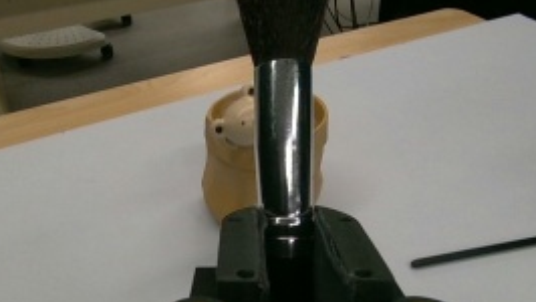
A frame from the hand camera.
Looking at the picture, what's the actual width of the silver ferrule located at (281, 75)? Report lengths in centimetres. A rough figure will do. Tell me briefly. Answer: Roughly 1 cm.
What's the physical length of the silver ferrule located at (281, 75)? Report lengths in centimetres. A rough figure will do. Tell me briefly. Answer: 4 cm or so.
